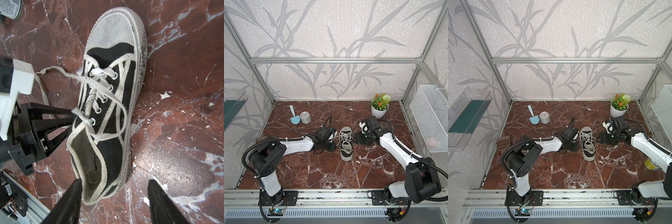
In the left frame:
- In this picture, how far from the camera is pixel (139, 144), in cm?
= 19.5
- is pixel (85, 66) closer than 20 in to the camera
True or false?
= True.
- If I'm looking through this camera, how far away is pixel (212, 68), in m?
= 0.143
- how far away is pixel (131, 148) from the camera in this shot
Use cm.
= 20.2
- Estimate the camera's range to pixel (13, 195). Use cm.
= 41.8
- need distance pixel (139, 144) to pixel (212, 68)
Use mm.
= 130
